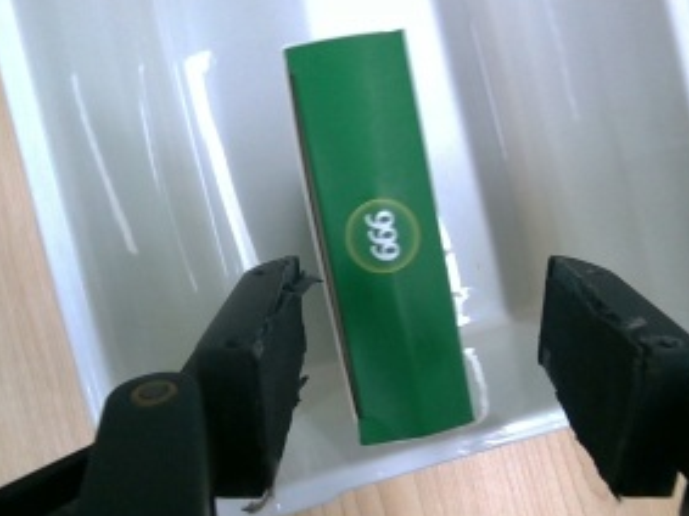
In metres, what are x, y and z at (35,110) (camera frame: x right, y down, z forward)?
(-0.077, -0.037, 0.138)

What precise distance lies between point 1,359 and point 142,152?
0.391 feet

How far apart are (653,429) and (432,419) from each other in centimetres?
5.3

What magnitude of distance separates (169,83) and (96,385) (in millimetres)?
174

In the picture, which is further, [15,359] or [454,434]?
[15,359]

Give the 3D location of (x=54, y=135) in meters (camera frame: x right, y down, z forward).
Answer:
(-0.074, -0.031, 0.141)

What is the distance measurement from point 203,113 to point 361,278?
7.03 inches

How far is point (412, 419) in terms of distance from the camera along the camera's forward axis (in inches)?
4.58

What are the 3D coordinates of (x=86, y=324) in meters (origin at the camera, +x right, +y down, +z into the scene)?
(-0.064, 0.017, 0.136)

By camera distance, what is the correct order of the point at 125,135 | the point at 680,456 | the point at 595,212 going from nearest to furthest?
the point at 680,456 → the point at 595,212 → the point at 125,135

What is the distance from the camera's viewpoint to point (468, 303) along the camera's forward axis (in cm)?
26.1

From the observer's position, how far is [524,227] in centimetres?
26.0

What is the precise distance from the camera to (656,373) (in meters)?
0.067

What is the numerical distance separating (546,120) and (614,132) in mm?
77

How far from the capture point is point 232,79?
10.38 inches

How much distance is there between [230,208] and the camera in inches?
10.33

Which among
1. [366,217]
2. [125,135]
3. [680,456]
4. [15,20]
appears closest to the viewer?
[680,456]

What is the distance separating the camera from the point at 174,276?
259 millimetres

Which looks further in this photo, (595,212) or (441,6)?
(441,6)

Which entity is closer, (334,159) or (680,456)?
(680,456)

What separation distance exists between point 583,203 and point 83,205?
199 millimetres

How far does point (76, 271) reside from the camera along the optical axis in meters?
0.136

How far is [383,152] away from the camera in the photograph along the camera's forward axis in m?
0.118
